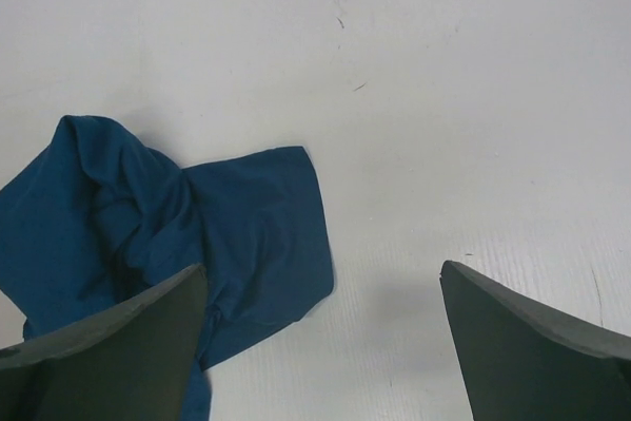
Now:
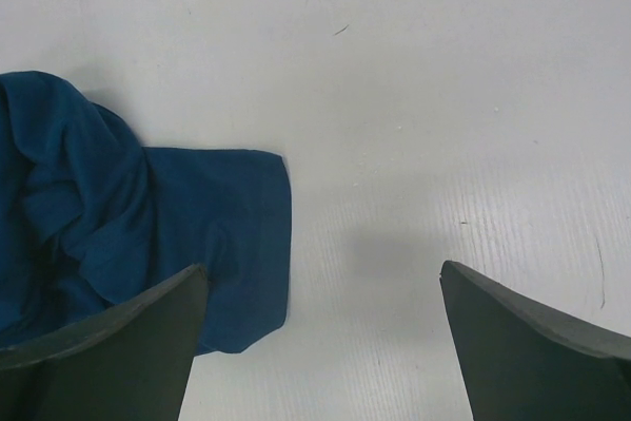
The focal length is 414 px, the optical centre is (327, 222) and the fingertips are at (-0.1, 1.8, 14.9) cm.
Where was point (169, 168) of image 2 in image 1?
[207, 180]
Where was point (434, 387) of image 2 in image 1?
[443, 411]
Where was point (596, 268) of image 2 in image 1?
[593, 296]
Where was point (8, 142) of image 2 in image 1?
[79, 170]
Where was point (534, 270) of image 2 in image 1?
[535, 298]
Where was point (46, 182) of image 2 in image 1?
[110, 200]
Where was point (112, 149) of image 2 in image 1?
[158, 171]
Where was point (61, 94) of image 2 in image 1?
[115, 127]
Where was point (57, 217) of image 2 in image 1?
[122, 229]
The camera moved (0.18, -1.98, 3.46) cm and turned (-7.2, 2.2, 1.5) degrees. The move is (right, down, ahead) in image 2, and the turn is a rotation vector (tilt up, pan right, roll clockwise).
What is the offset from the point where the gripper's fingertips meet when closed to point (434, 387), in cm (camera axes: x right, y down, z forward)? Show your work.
Match in image 1: (443, 411)
Lens distortion: small
With the camera's turn undone = (443, 411) rotated by (7.2, -2.2, -1.5) degrees = (425, 347)
Shift in y = 347 - 387 = -40 px
Pixels from centre = 347 - 222 = 125 px
Depth = (focal length · move down - pixels from centre · move ahead) / shift = (414 · (-1.98) - 125 · 3.46) / (-40) = (-819.72 - 432.5) / (-40) = -1252.22 / (-40) = 31.3 cm
Right of the camera ≈ 8.1 cm
Down from the camera ≈ 12.6 cm
Offset = (right, down, depth) - fingertips = (8.1, 12.6, 31.3) - (-0.1, 1.8, 14.9) = (8.2, 10.8, 16.4) cm
Would closing now pinch that exact spot? no
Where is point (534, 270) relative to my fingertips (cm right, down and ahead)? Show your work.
Match in image 1: (535, 298)
Lens distortion: small
With the camera's turn undone = (535, 298) rotated by (7.2, -2.2, -1.5) degrees = (514, 239)
Shift in y = 239 - 270 = -31 px
Pixels from centre = 239 - 222 = 17 px
Depth = (focal length · move down - pixels from centre · move ahead) / shift = (414 · (-1.98) - 17 · 3.46) / (-31) = (-819.72 - 58.82) / (-31) = -878.54 / (-31) = 28.3 cm
Right of the camera = (x - centre x) · depth / focal length = (534 - 327) · 28.3 / 414 = 14.2 cm
Down from the camera = (y - centre y) · depth / focal length = (270 - 222) · 28.3 / 414 = 3.3 cm
Offset = (right, down, depth) - fingertips = (14.2, 3.3, 28.3) - (-0.1, 1.8, 14.9) = (14.3, 1.5, 13.4) cm
Would closing now pinch that exact spot? no
